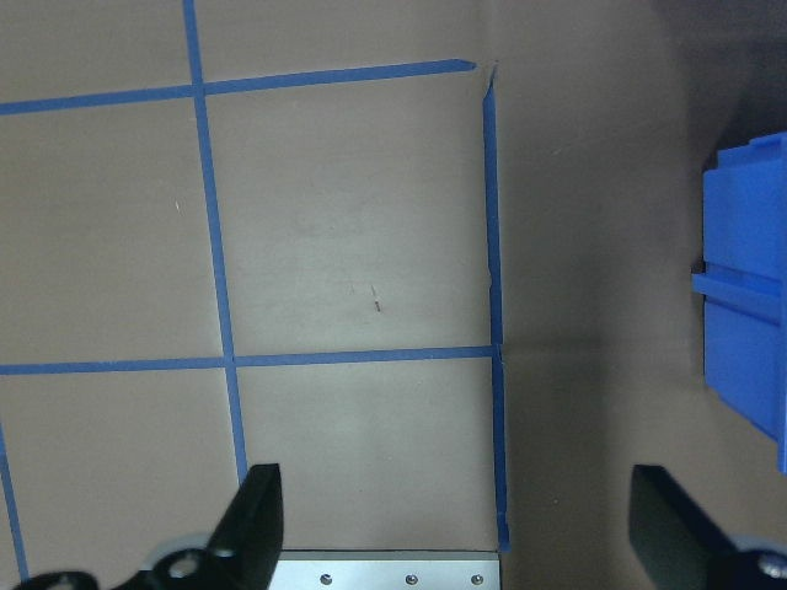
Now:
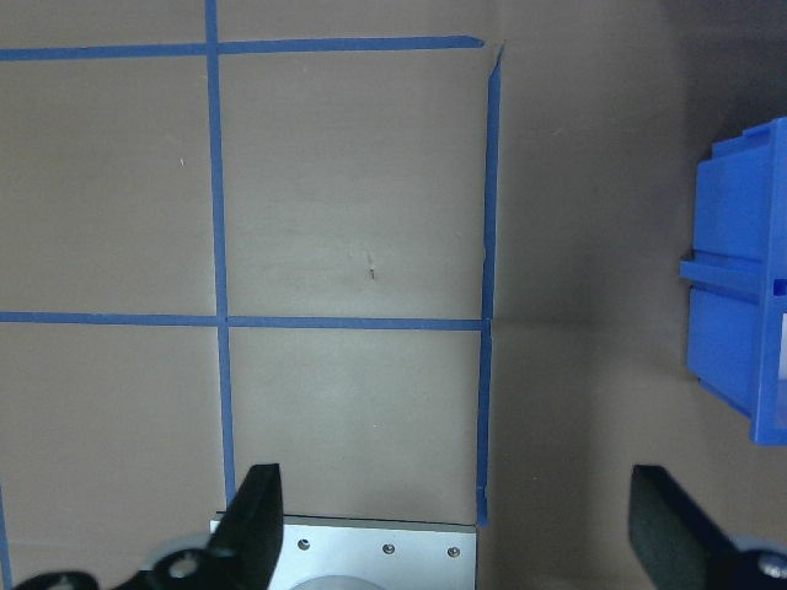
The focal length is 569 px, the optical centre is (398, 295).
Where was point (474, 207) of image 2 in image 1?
[476, 232]
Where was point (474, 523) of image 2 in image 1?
[496, 549]
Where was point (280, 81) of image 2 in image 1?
[271, 118]
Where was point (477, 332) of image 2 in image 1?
[488, 358]
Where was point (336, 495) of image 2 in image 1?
[356, 529]
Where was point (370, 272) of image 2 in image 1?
[375, 304]
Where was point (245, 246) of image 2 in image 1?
[247, 286]
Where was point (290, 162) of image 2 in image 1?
[287, 199]
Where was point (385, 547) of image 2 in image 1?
[408, 578]
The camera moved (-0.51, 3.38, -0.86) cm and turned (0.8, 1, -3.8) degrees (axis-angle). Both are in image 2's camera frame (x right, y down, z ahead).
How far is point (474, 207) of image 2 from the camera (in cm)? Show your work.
In image 1: (476, 232)
Lens distortion: small
With the camera's turn undone = (476, 232) rotated by (-0.8, -1, 3.8) degrees = (470, 245)
Shift in y = 245 - 207 = 38 px
Pixels from centre = 245 - 295 = -50 px
Depth = (focal length * move down - pixels from centre * move ahead) / shift = (569 * 3.38 - (-50) * (-0.86)) / 38 = (1923.22 - 43) / 38 = 1880.22 / 38 = 49.5 cm
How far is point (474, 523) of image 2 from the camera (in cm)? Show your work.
In image 1: (496, 549)
Lens distortion: small
With the camera's turn undone = (496, 549) rotated by (-0.8, -1, 3.8) degrees = (469, 564)
Shift in y = 564 - 523 = 41 px
Pixels from centre = 564 - 295 = 269 px
Depth = (focal length * move down - pixels from centre * move ahead) / shift = (569 * 3.38 - 269 * (-0.86)) / 41 = (1923.22 - (-231.34)) / 41 = 2154.56 / 41 = 52.6 cm
